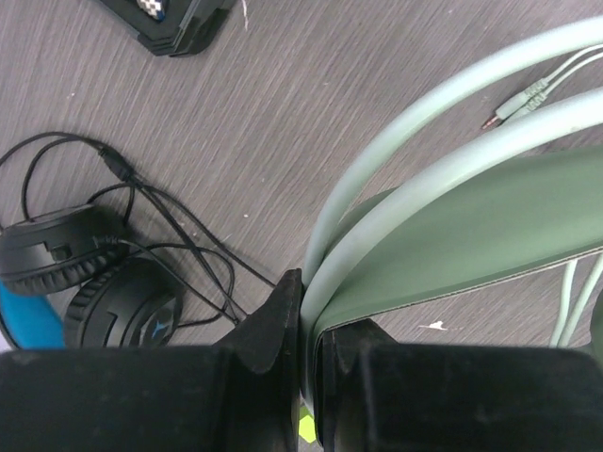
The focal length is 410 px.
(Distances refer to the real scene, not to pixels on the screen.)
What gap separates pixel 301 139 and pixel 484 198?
24.3 centimetres

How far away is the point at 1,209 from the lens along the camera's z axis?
1.417ft

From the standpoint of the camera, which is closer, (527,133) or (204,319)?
(527,133)

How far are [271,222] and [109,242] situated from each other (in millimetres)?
132

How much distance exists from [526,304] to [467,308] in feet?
0.147

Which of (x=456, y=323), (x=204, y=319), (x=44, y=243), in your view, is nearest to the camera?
(x=44, y=243)

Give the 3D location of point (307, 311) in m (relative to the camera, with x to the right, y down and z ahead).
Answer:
(0.002, 0.020, 0.095)

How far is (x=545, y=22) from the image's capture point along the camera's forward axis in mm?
255

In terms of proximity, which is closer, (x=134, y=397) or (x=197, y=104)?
(x=134, y=397)

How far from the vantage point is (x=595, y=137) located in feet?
0.912

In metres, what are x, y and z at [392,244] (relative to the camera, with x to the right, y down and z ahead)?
(0.021, 0.004, 0.094)

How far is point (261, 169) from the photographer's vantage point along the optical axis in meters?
0.341

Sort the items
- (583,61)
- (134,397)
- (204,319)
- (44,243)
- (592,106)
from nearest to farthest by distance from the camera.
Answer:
1. (134,397)
2. (592,106)
3. (583,61)
4. (44,243)
5. (204,319)

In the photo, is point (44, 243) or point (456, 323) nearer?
point (44, 243)

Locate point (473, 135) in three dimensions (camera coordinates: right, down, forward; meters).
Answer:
(0.124, -0.066, 0.288)

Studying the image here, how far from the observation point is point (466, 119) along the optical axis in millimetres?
286

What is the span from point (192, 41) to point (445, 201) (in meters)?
0.254

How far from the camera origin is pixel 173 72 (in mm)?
334

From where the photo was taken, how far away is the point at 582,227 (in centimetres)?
8.4

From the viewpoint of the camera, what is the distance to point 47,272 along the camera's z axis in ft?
1.029

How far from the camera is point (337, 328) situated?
86 mm

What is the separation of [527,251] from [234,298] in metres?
0.330

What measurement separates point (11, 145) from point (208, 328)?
260 millimetres
